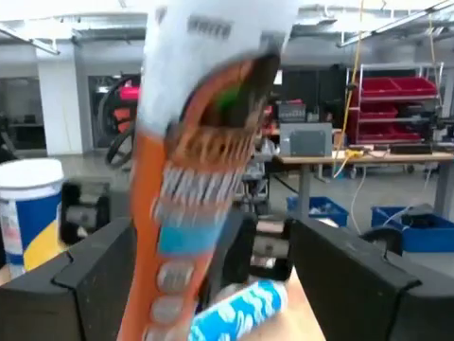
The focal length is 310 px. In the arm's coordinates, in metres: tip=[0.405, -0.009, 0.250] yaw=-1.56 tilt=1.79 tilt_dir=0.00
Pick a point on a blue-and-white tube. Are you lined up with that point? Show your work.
Blue-and-white tube: at (232, 317)
Going straight down, the gripper lands at: (214, 224)
Gap right in the image ≈ 0.044 m
Gap up in the image ≈ 0.242 m (measured in the arm's xy plane; from this camera angle, the point appears below the landing spot)
Image right, in the arm's axes = (cos(yaw), sin(yaw)) = (cos(-1.56), sin(-1.56)) = (0.011, -1.000)
Image up, in the arm's axes = (-sin(yaw), cos(yaw)) = (1.000, 0.011)
Move = gap right × image right + gap up × image up = 0.044 × (0.011, -1.000) + 0.242 × (1.000, 0.011) = (0.242, -0.041) m
Goal = tip + move = (0.405, -0.009) + (0.242, -0.041) = (0.647, -0.050) m
Distance to move = √(0.242² + (-0.041)²) = 0.245 m
Lined up (within 0.02 m)? 0.245 ≥ 0.02, so no
